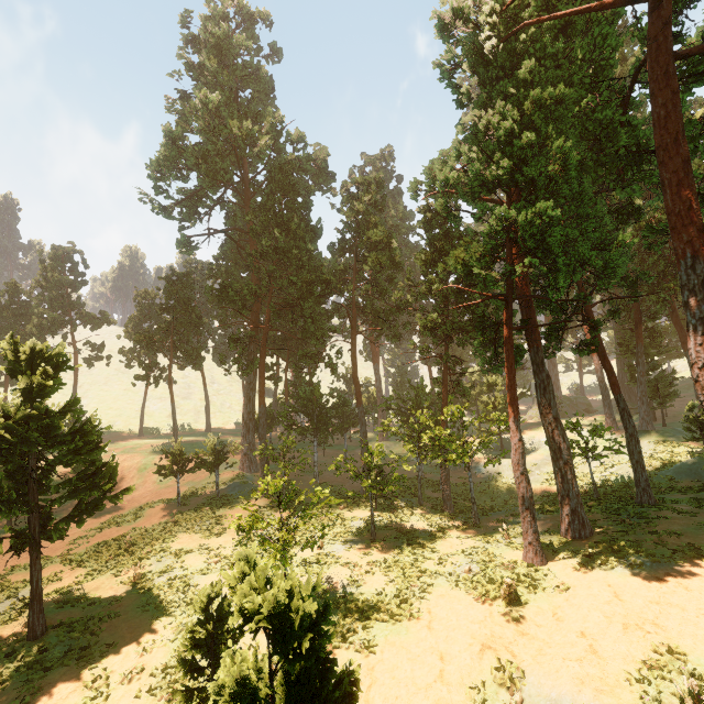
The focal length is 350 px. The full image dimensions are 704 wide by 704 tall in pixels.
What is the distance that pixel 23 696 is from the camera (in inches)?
429

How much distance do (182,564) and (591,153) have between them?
27.1 metres

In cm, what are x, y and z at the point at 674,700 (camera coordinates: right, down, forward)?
(745, 804, 812)

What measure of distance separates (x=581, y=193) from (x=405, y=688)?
18724 millimetres

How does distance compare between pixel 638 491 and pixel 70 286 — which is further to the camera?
pixel 70 286

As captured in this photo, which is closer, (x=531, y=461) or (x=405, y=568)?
(x=405, y=568)

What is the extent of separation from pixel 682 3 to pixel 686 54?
5.64 m

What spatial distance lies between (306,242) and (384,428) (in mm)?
18224

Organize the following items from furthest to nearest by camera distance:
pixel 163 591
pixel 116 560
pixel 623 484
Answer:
pixel 623 484 > pixel 116 560 > pixel 163 591

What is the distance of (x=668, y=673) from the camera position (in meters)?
8.69

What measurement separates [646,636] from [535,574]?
430 centimetres

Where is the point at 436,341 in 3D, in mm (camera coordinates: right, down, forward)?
(6443, -800, 26953)

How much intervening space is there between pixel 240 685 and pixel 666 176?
56.1ft

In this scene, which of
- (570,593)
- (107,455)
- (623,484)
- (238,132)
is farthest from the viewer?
(107,455)

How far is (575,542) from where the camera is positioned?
15945 mm

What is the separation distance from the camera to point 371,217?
32719mm

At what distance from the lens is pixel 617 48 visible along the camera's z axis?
14414 mm

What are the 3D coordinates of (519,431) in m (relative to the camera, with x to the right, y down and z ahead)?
(7.51, 3.57, 15.77)

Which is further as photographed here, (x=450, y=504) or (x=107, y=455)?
(x=107, y=455)

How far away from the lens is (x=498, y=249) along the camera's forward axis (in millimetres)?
18906

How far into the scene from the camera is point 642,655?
31.0 ft

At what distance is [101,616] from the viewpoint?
14219mm

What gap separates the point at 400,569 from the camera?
16.1 m
